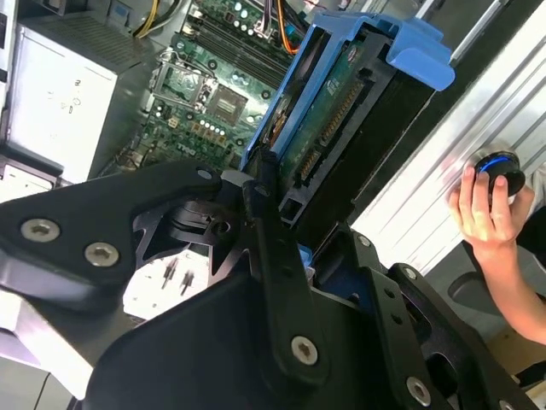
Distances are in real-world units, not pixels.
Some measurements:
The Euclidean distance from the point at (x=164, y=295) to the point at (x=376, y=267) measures 62.4 cm.
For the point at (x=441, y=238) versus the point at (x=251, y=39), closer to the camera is the point at (x=251, y=39).
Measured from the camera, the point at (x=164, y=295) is 66.5 cm away.
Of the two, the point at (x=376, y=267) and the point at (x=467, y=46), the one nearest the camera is the point at (x=376, y=267).
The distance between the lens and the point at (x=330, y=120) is 11.5 cm.
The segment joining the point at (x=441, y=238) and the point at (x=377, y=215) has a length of 12.5 cm.
